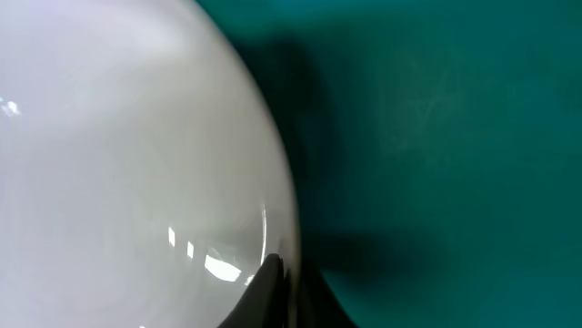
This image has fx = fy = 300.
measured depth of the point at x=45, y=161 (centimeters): 11.3
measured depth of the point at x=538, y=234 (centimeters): 9.5
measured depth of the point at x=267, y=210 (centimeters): 10.2
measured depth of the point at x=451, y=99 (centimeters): 9.1
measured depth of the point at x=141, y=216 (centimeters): 11.1
